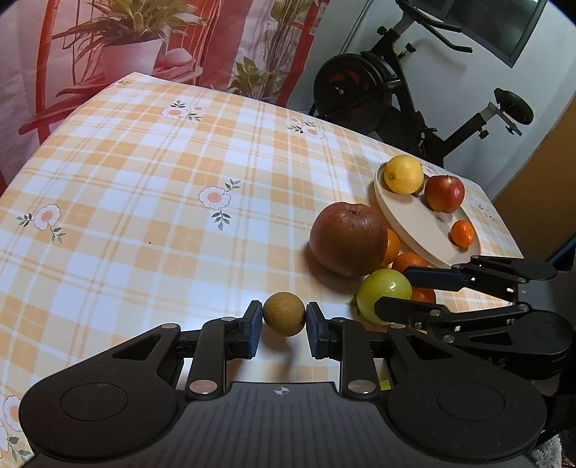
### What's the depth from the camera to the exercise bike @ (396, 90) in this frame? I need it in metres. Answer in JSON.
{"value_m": 1.08}

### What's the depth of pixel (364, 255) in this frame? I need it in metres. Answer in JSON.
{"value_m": 0.21}

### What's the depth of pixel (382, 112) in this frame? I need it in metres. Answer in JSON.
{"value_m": 1.17}

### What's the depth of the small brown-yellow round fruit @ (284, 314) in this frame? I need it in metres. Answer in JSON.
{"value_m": 0.15}

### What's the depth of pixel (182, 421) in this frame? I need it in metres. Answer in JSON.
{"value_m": 0.05}

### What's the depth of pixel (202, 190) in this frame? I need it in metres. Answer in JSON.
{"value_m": 0.25}

